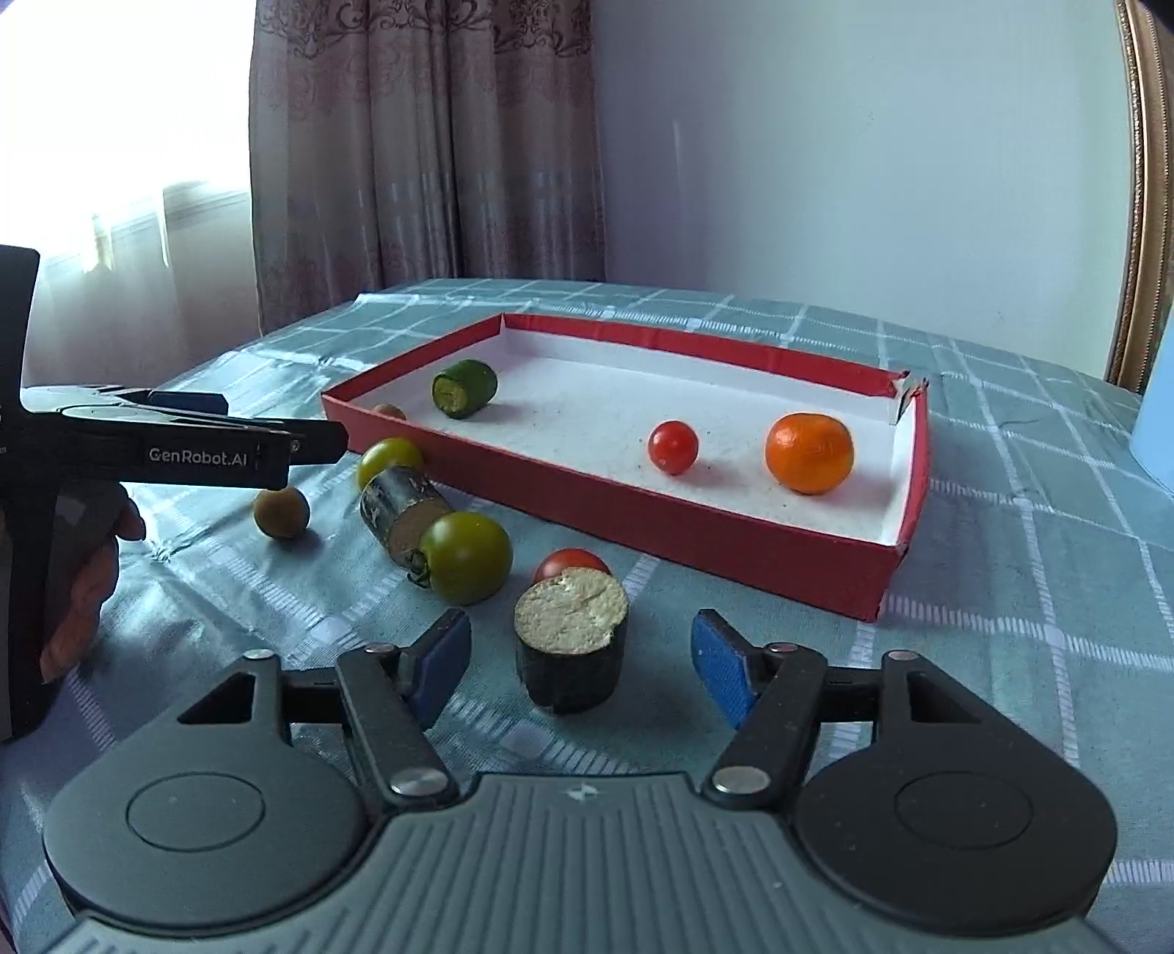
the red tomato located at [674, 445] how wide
roughly 2.5 centimeters
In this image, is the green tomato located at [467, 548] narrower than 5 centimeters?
yep
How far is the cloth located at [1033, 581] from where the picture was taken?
roughly 18.5 centimeters
